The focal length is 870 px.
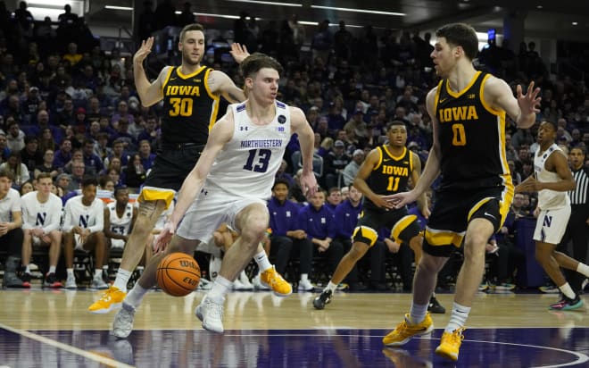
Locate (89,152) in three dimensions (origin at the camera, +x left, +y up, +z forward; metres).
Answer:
(3.22, 0.50, 13.73)

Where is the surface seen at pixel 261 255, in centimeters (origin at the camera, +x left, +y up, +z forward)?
(22, -48, 591)

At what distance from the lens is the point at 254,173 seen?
17.8 ft

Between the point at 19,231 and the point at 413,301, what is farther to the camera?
the point at 19,231

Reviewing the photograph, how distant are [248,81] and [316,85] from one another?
14010 mm

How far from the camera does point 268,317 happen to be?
756 centimetres

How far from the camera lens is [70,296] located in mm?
9805

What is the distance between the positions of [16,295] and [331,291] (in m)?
3.56

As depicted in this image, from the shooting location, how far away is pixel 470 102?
17.0 feet

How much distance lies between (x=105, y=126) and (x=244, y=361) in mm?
11275

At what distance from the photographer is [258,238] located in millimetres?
5207

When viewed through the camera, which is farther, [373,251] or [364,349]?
[373,251]

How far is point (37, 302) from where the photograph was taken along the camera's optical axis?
868 centimetres

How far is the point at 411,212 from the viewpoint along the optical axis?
11.6m

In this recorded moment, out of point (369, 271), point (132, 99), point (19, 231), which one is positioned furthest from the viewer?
point (132, 99)

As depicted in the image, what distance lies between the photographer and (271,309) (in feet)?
27.9

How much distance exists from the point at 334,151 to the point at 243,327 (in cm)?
929

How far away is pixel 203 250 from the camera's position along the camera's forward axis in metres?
11.9

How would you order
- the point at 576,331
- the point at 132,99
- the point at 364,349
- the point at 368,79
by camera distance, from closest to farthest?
the point at 364,349 → the point at 576,331 → the point at 132,99 → the point at 368,79

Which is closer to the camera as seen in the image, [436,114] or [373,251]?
[436,114]

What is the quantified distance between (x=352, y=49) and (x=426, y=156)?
267 inches

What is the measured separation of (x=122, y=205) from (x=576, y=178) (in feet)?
19.7

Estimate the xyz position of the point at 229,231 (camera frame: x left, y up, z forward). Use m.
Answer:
(0.87, -0.64, 11.75)
